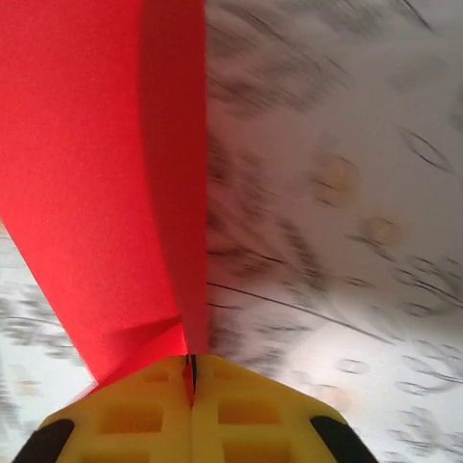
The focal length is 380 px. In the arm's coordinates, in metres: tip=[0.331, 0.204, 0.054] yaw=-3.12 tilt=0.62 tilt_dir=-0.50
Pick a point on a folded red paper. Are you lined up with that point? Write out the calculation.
Folded red paper: pixel (95, 182)
Spot straight below the gripper: (251, 322)
Gap right in the image ≈ -0.037 m
Gap up in the image ≈ 0.048 m
Image right, in the arm's axes = (cos(yaw), sin(yaw)) = (cos(-3.12), sin(-3.12)) = (-1.000, -0.022)
Image up, in the arm's axes = (-sin(yaw), cos(yaw)) = (0.022, -1.000)
Move = gap right × image right + gap up × image up = -0.037 × (-1.000, -0.022) + 0.048 × (0.022, -1.000) = (0.038, -0.047) m
Target = tip + move = (0.331, 0.204) + (0.038, -0.047) = (0.369, 0.157) m
Distance to move = √(0.038² + (-0.047)²) = 0.060 m
Lined up (within 0.02 m)? 0.060 ≥ 0.02, so no
